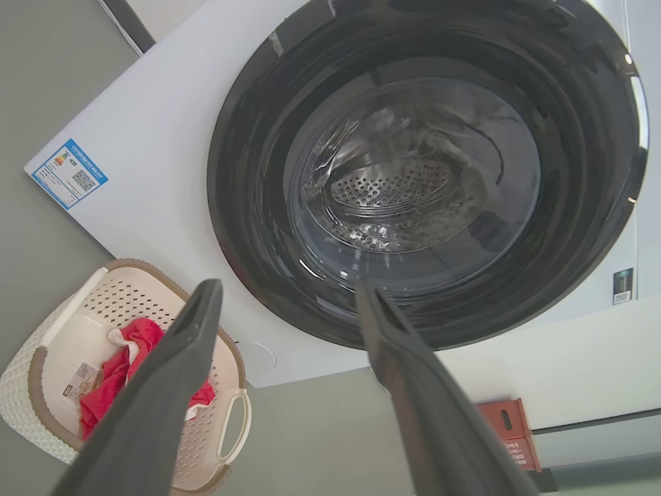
1. Depth reading at the surface at [631, 222]?
(A) 1372 mm
(B) 813 mm
(C) 482 mm
(C) 482 mm
2. Distance from the surface at [192, 97] to the surface at [631, 222]?
(A) 308 mm
(B) 599 mm
(B) 599 mm
3. Would you say the surface at [564, 159] is behind the surface at [108, 321], depth-wise, from the camera's view?
(A) No
(B) Yes
(A) No
4. Could you tell me how far apart the surface at [564, 159] and the surface at [646, 188] really are?
(A) 54 mm
(B) 149 mm
(C) 90 mm
(D) 249 mm
(B) 149 mm
